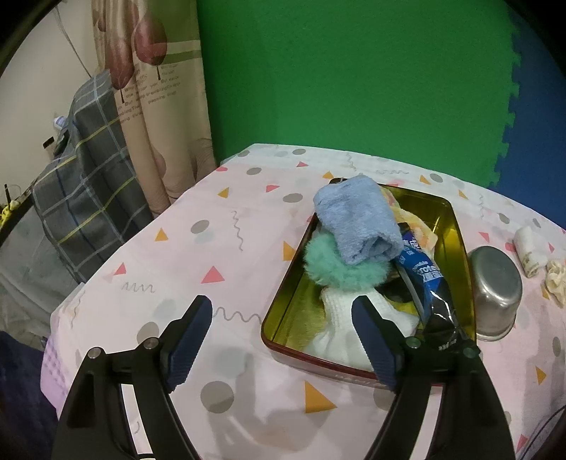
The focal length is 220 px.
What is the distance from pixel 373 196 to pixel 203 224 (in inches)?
9.83

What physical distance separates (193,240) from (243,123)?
41.5 cm

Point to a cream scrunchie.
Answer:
[555, 280]

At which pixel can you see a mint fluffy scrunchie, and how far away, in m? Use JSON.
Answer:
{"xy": [336, 269], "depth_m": 0.169}

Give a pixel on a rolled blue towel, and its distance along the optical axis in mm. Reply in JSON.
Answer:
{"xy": [357, 221], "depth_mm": 164}

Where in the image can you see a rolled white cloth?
[527,251]

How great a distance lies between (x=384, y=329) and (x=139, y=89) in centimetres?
52.3

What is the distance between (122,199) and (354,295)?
2.462 feet

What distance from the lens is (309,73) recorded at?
383 mm

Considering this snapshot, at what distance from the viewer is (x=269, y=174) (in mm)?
413

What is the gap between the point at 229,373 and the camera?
0.169 m

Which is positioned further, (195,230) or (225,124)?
(225,124)

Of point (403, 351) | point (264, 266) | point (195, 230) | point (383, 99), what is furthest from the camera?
point (383, 99)

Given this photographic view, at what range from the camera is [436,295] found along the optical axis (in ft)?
0.420

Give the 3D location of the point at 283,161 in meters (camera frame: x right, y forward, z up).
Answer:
(0.005, 0.450, 0.170)

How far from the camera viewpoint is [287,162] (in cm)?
44.5

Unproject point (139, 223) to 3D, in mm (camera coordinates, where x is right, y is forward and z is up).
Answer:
(-508, 658, 60)

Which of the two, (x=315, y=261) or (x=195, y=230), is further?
(x=195, y=230)

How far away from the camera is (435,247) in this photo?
0.238 meters

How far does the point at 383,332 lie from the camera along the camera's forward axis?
7.9 cm

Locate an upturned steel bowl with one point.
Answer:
[495,287]

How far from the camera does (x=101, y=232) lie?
506 mm

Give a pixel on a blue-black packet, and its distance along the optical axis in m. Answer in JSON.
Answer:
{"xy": [430, 280], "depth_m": 0.136}
